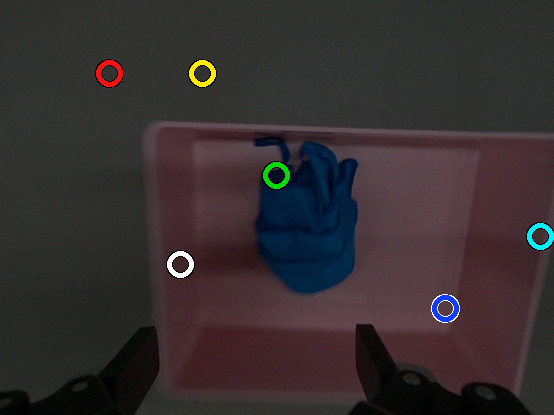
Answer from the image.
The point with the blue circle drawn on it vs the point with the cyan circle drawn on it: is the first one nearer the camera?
no

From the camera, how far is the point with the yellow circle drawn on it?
33.0 cm

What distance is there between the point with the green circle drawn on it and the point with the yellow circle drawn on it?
12.6 cm

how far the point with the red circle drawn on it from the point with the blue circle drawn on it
44.4 cm

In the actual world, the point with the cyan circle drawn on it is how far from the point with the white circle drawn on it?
31.6 cm

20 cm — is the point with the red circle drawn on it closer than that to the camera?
no

